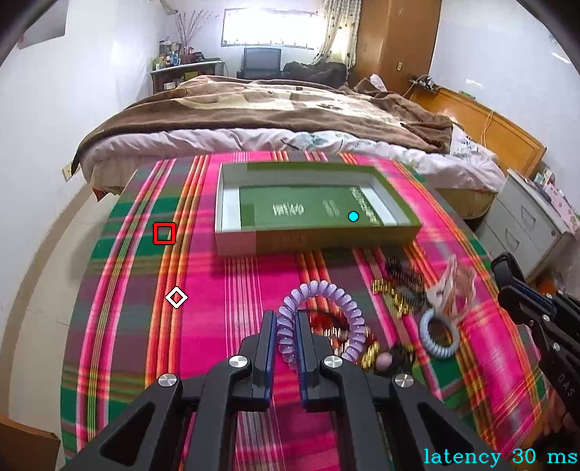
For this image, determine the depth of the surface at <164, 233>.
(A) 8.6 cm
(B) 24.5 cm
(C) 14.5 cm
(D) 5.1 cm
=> B
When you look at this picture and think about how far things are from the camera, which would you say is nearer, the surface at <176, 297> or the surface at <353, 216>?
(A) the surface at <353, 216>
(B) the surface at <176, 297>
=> B
